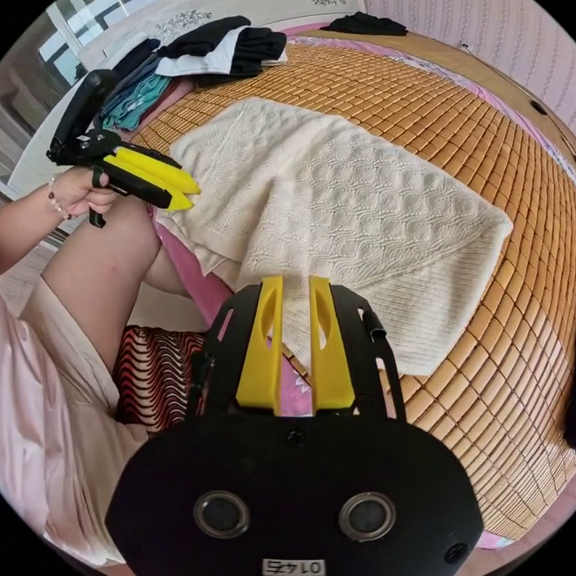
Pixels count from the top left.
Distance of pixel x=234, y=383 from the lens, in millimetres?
65 mm
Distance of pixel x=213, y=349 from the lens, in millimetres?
76 mm
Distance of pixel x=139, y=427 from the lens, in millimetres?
211 mm
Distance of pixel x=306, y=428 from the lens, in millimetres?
48 mm
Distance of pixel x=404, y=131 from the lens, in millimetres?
248 mm
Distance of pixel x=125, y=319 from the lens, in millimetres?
301 mm
